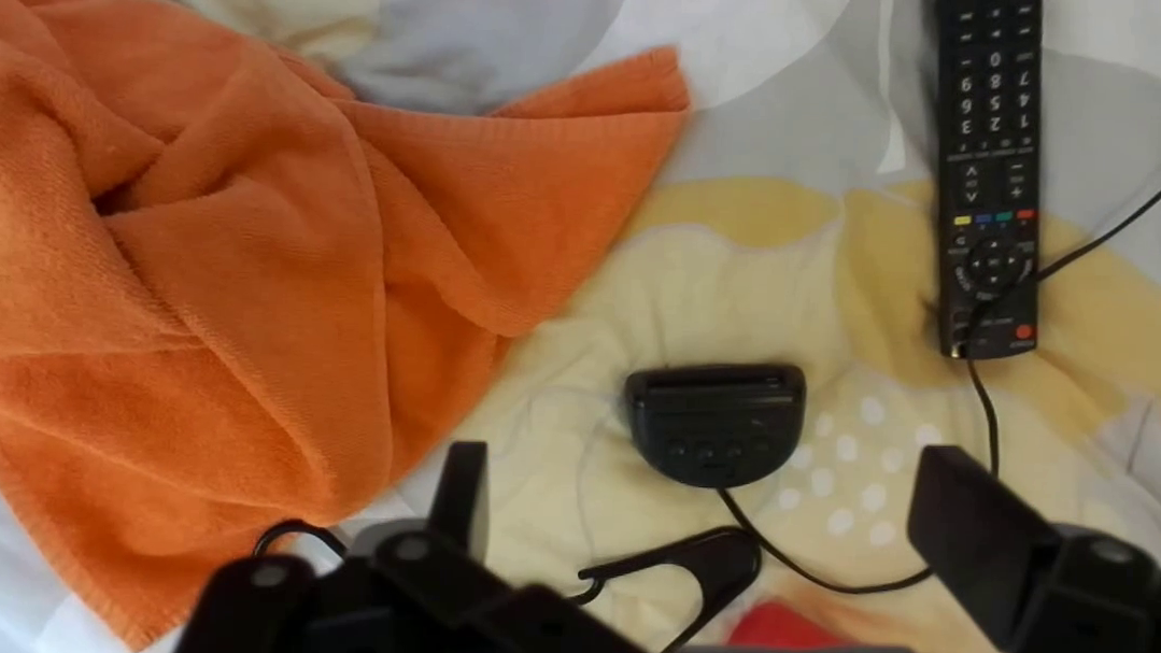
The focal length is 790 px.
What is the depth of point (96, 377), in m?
0.376
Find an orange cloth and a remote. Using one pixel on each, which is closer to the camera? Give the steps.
Orange cloth: pixel (211, 267), depth ~ 33.8 cm
Remote: pixel (986, 44), depth ~ 39.7 cm
Depths: 33.8 < 39.7
Closer: orange cloth
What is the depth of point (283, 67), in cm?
39.9
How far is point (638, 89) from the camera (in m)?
0.421
